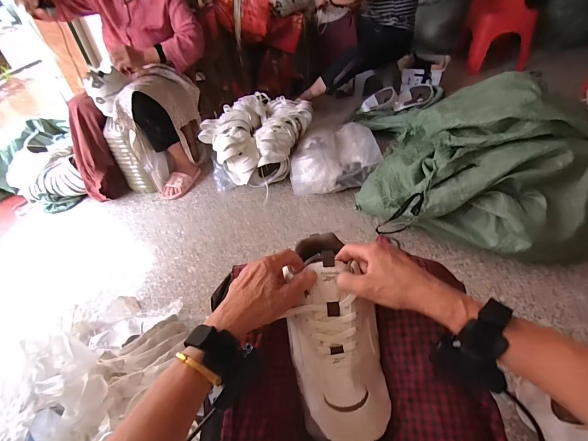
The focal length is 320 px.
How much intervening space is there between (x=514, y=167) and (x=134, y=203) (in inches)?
53.96

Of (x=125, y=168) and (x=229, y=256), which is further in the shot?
(x=125, y=168)

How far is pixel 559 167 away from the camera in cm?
82.8

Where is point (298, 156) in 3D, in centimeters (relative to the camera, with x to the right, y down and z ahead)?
(1.8, -25.6, 129.0)

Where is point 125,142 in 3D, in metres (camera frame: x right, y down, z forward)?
(-0.669, -0.308, 1.254)

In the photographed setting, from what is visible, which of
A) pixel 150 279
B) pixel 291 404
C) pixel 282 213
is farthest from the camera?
pixel 282 213

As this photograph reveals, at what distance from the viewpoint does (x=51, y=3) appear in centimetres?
116.1

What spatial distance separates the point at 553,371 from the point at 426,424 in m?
0.145

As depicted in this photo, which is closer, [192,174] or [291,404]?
[291,404]

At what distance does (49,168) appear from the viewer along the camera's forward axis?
1.376 meters

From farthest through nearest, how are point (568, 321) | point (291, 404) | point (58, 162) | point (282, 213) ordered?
point (58, 162) > point (282, 213) > point (568, 321) > point (291, 404)

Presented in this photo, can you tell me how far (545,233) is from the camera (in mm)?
855

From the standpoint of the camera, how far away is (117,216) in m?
1.302

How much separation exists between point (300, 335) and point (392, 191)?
748mm

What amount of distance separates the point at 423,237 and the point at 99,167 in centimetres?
127.3

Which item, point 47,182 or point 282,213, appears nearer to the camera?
point 282,213

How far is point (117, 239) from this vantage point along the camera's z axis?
1.203 metres

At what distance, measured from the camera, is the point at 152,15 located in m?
1.289

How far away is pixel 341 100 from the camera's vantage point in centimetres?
203.5

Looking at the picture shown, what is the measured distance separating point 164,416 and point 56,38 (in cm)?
210.4

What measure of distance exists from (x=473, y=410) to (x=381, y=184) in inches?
31.29

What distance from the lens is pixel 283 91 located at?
1972 millimetres

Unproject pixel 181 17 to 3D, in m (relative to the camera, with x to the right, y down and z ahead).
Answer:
(-0.440, -0.791, 1.249)
